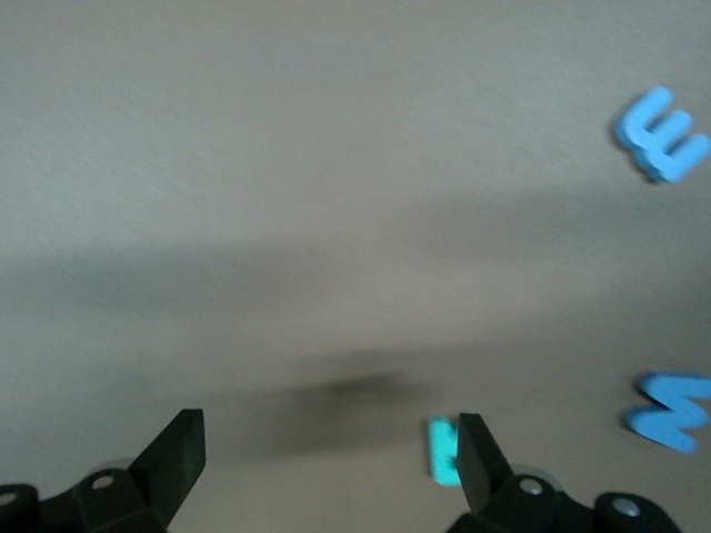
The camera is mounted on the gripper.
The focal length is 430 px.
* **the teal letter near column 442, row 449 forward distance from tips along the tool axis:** 40 mm
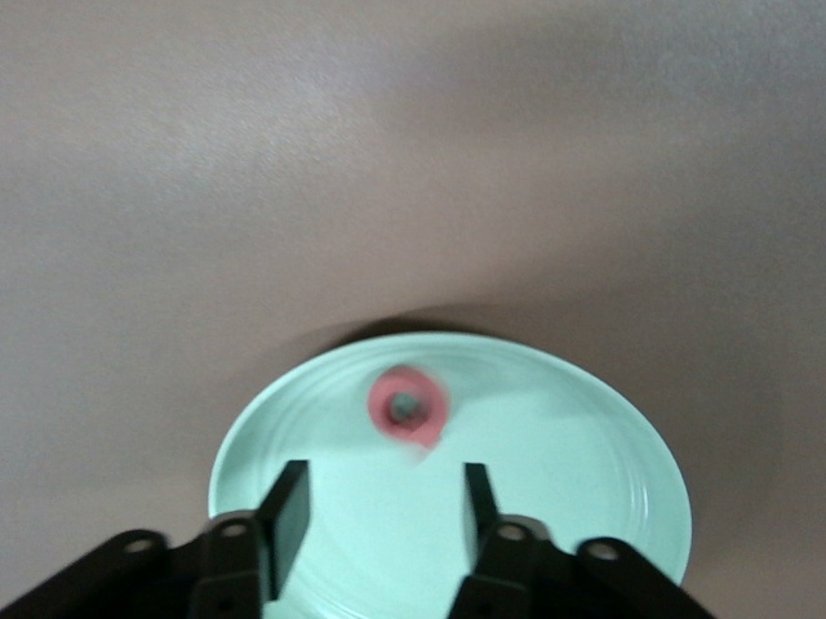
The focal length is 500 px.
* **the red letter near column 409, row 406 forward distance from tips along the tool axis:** 46 mm
